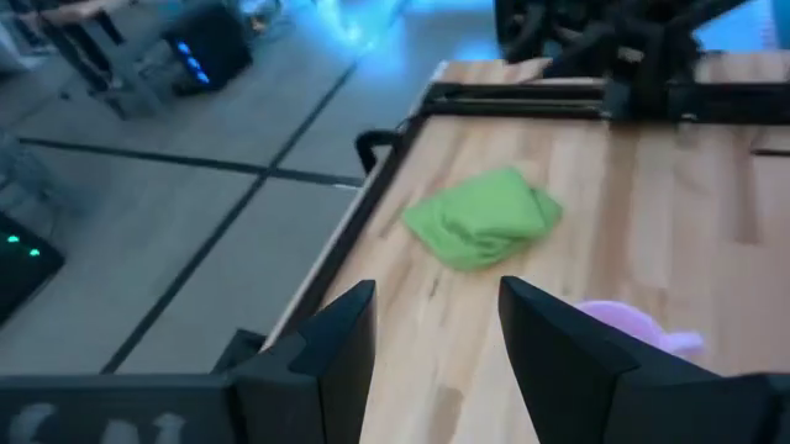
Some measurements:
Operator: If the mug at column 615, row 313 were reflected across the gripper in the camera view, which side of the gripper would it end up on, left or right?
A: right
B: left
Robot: B
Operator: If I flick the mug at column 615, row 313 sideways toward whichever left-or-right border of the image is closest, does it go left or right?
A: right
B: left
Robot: A
